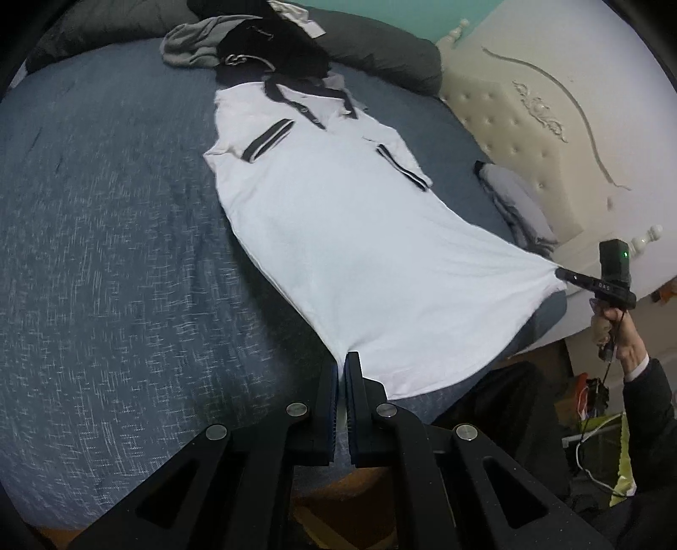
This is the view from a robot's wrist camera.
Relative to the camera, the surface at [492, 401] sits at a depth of forty-two centimetres.
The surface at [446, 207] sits fifty-seven centimetres from the camera.
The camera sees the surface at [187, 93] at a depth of thirty-four centimetres.
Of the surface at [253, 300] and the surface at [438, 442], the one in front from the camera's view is the surface at [438, 442].
